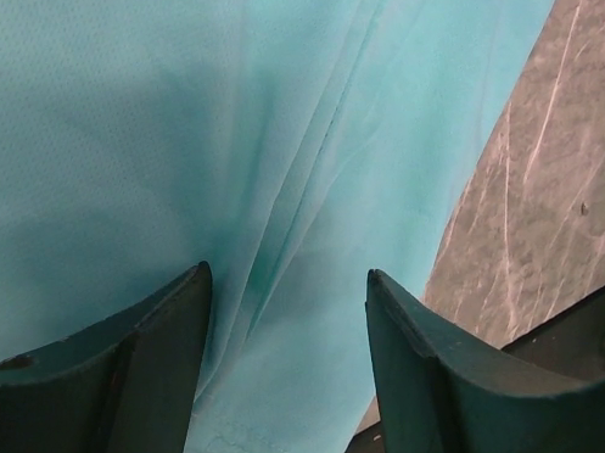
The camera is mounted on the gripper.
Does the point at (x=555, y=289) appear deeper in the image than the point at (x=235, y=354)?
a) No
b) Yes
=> b
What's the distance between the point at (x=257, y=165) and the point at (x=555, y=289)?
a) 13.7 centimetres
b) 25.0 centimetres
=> b
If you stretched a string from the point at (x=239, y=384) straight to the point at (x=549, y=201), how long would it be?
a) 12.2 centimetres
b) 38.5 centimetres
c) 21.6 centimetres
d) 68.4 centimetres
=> c
